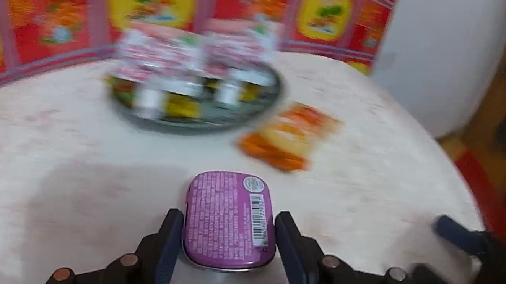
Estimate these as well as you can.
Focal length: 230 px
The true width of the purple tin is 45 mm.
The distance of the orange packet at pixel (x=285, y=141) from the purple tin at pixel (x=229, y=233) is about 80 mm.
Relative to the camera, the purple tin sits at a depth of 110 mm.
